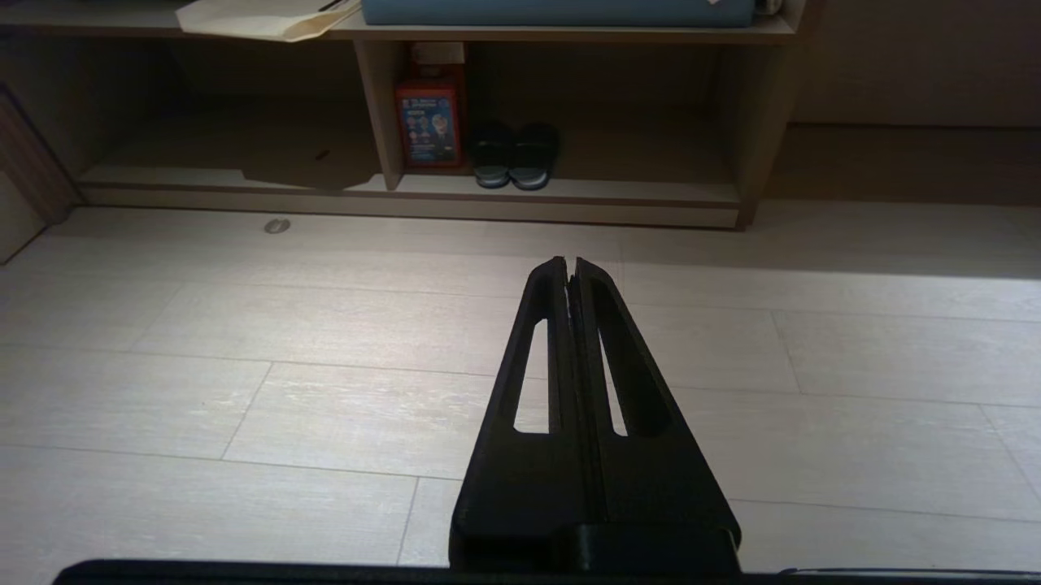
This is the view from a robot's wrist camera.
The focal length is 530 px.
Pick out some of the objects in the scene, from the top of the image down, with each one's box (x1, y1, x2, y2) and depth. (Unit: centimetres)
- wooden shelf cabinet: [0, 0, 821, 228]; 138.4 cm
- red box: [396, 78, 464, 167]; 119.6 cm
- black shoe: [471, 121, 515, 188]; 127.9 cm
- black shoe: [509, 124, 560, 191]; 126.1 cm

